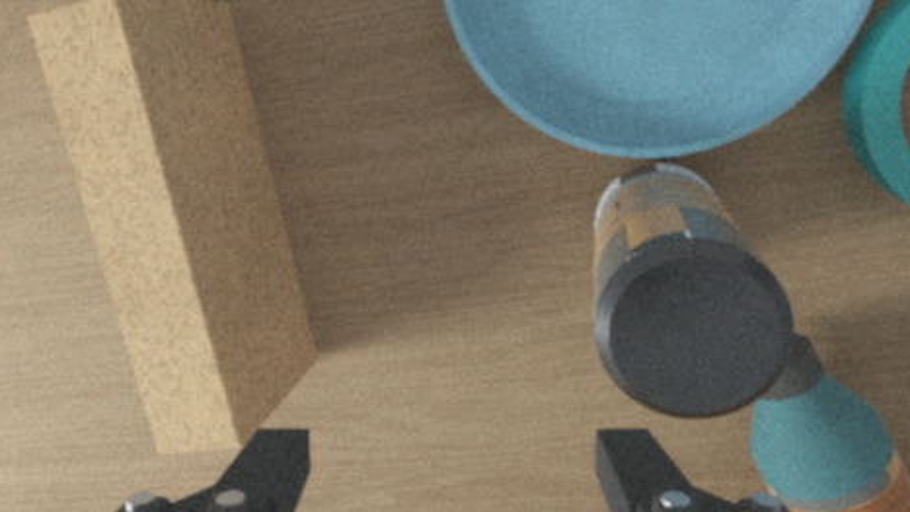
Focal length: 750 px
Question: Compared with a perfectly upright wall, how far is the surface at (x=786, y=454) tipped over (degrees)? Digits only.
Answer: 46

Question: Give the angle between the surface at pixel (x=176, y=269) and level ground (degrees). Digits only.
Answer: 0

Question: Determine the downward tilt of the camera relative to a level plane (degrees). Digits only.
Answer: 70

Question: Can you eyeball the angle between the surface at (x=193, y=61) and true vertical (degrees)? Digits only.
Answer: 0

